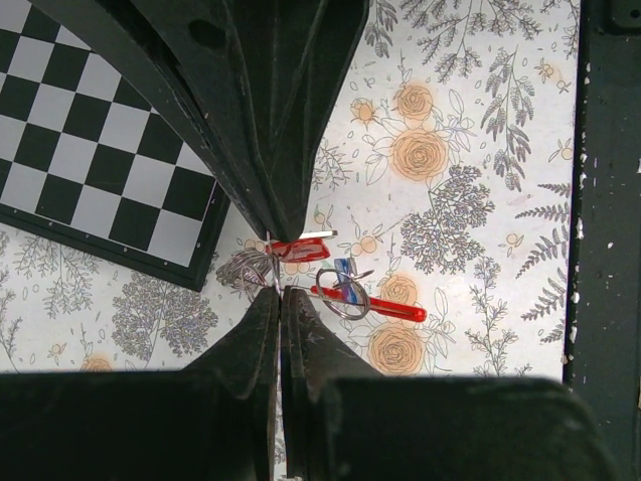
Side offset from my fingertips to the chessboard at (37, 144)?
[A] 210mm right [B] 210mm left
B
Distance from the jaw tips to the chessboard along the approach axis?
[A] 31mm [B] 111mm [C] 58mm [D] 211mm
D
